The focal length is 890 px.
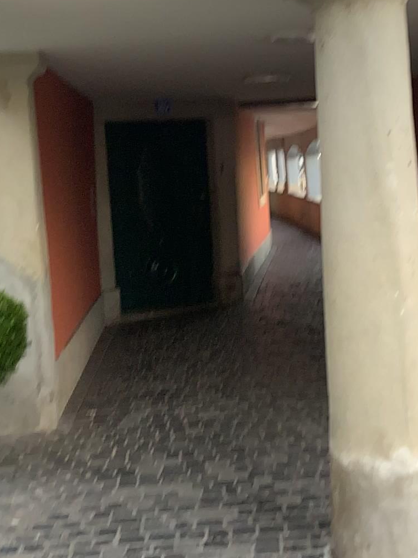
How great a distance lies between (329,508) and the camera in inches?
142

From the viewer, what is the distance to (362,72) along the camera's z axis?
3.05m

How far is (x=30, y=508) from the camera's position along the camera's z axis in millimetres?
4059

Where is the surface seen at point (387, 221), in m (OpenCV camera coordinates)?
(0.64, -0.20, 3.12)

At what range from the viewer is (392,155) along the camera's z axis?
10.2ft

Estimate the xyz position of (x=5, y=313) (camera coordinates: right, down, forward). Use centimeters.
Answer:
(-103, 17, 463)

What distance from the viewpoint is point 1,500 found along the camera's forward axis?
164 inches

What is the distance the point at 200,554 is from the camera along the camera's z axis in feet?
11.5

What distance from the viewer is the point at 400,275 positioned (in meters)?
3.15

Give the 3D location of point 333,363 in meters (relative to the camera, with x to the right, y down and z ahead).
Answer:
(0.46, 0.31, 3.25)

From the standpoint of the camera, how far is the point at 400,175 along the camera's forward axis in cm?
314

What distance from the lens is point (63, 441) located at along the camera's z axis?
16.1ft
